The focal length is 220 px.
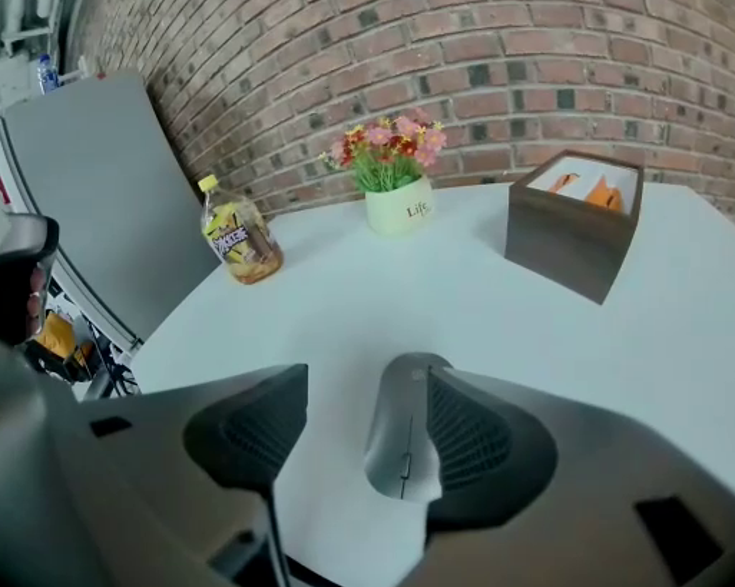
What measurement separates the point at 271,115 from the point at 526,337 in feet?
2.326

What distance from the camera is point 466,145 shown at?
381 mm

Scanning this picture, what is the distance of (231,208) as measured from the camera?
296 mm

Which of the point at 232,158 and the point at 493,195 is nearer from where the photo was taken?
the point at 493,195

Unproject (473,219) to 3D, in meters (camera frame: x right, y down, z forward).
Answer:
(0.181, -0.121, 0.330)

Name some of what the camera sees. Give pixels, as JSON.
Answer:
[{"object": "mouse", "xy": [399, 453]}]

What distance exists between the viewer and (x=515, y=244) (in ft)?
0.723

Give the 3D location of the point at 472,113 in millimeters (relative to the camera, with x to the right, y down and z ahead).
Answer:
(220, -364, 327)

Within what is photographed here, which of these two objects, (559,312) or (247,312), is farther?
(247,312)

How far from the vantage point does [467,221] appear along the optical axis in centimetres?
33.1

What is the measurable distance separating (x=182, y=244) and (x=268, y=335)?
702mm

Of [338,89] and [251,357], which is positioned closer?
[251,357]

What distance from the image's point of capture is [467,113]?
33.0 cm

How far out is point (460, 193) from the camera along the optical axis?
0.409 m

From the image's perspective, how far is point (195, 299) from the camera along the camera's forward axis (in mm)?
426

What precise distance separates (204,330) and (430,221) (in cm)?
45.0

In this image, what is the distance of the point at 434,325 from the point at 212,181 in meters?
0.395

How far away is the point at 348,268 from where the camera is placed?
334 millimetres
